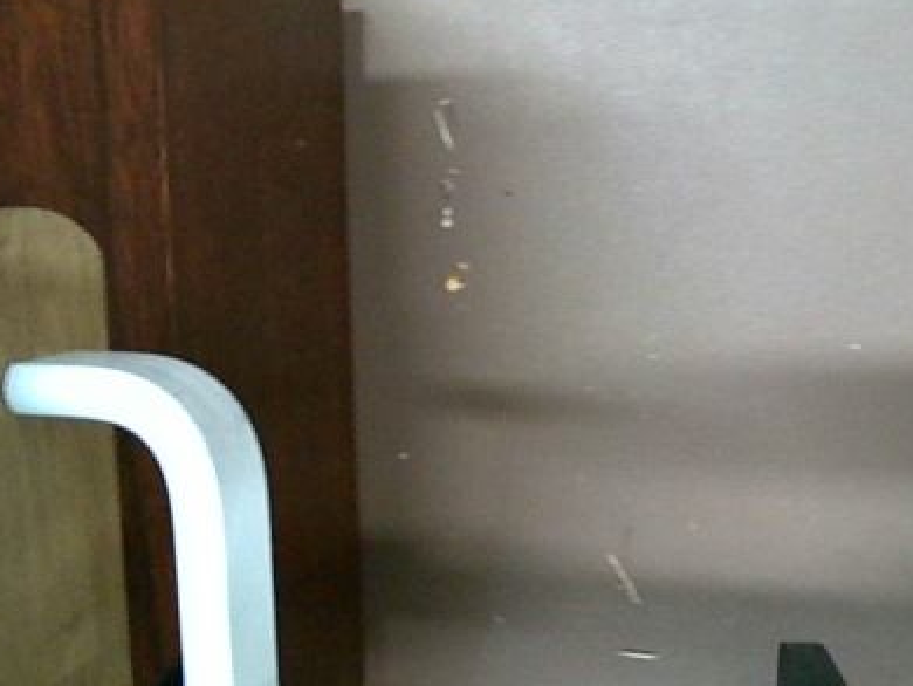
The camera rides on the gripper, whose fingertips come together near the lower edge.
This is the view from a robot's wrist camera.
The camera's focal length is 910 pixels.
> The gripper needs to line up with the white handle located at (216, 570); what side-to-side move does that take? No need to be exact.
That's 4 cm left.
